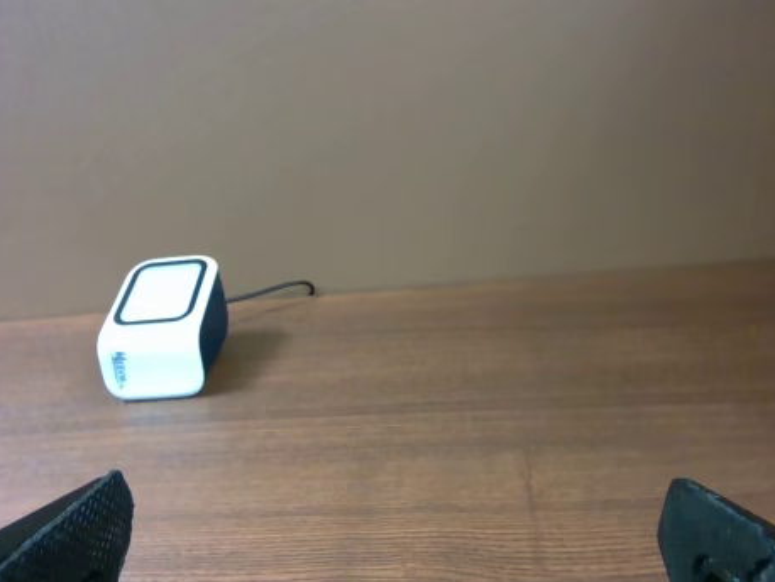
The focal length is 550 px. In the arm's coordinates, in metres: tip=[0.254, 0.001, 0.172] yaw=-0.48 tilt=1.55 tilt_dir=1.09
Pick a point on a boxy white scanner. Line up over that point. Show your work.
Boxy white scanner: pixel (166, 323)
Going straight down, the gripper lands: below the picture
Gap right in the picture ≈ -0.210 m
Gap up in the picture ≈ 0.341 m
Picture right, in the arm's axes = (cos(yaw), sin(yaw)) = (cos(-0.48), sin(-0.48)) = (0.887, -0.462)
Picture up, in the arm's axes = (-sin(yaw), cos(yaw)) = (0.462, 0.887)
Move = gap right · picture right + gap up · picture up = -0.210 · (0.887, -0.462) + 0.341 · (0.462, 0.887) = (-0.029, 0.399) m
Target = tip + move = (0.254, 0.001) + (-0.029, 0.399) = (0.225, 0.400) m
Distance to move = √((-0.029)² + 0.399²) = 0.400 m
Lined up already (within 0.02 m)? 0.400 ≥ 0.02, so no
